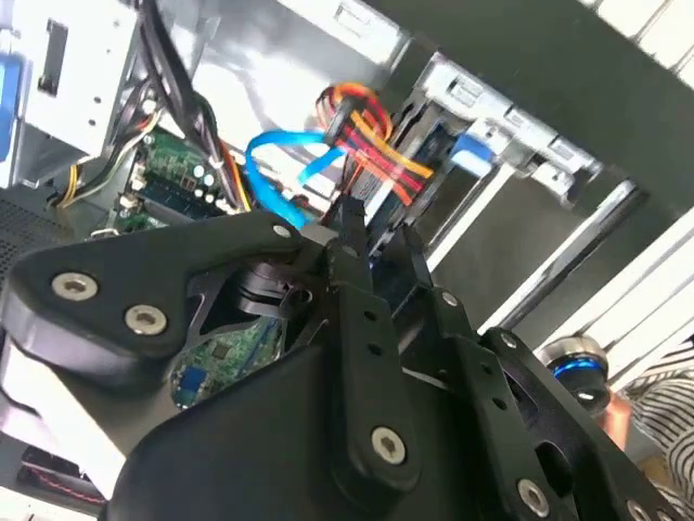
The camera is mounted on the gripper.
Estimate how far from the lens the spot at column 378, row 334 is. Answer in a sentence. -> The camera sees the spot at column 378, row 334 at a depth of 8.5 cm.
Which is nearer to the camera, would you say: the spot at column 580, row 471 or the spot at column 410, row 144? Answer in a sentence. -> Looking at the spot at column 580, row 471 and the spot at column 410, row 144, the camera sits closer to the spot at column 580, row 471.
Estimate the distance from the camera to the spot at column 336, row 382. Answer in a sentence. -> The camera sees the spot at column 336, row 382 at a depth of 7.4 cm.
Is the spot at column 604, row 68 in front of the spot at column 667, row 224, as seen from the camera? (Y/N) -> Y
